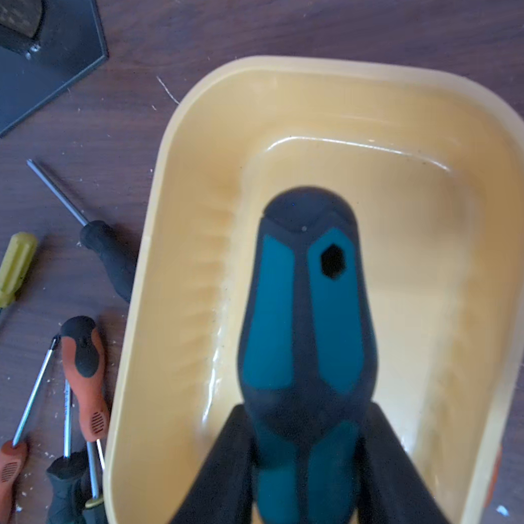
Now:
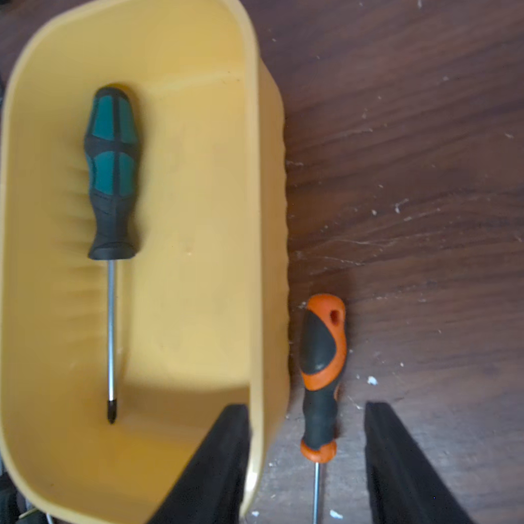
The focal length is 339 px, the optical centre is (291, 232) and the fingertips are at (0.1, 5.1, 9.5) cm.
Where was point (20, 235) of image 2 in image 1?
[158, 279]
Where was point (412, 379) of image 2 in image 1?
out of view
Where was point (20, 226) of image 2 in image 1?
[160, 270]
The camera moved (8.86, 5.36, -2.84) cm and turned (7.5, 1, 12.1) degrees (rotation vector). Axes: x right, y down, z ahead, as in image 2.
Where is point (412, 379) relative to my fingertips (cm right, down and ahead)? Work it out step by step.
Match in image 1: out of view, so can't triangulate
Depth ≈ 17.8 cm
Right of the camera ≈ 6.3 cm
Down from the camera ≈ 7.2 cm
Offset = (right, down, depth) - fingertips = (6.3, 7.2, 17.8) - (0.1, 5.1, 9.5) = (6.2, 2.1, 8.3) cm
Between the fingers? no
